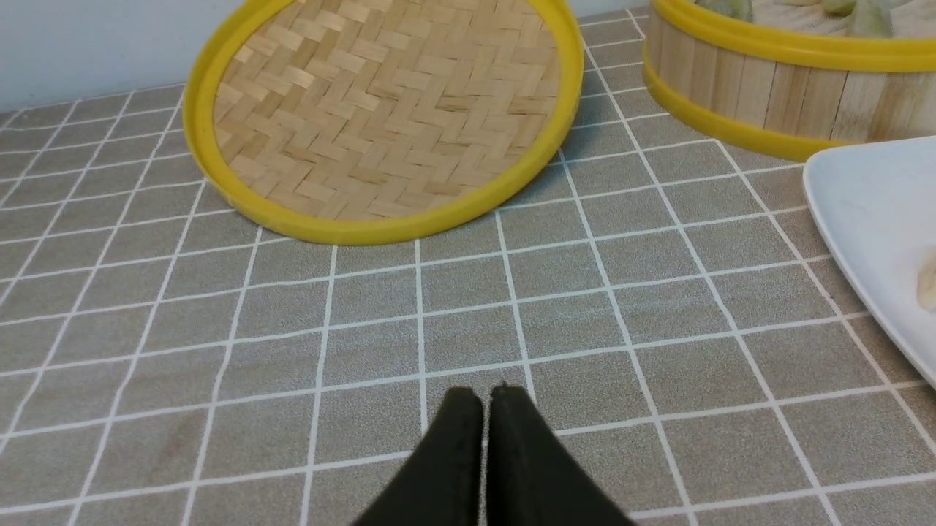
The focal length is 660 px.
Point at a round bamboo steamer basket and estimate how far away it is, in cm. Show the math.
Location: (791, 93)
Edge pixels: (779, 156), (799, 33)
Span in pixels = √((799 − 779)² + (156 − 33)²) = 125 px
Real span ≈ 7.3 cm
Distance from the camera = focal length × real span / span in pixels = 660 × 7.3 / 125 = 38.5 cm
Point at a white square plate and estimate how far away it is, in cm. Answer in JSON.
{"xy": [869, 181], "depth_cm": 34.8}
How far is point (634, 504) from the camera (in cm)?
24.5
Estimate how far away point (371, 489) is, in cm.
26.2
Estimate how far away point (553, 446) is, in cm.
9.3
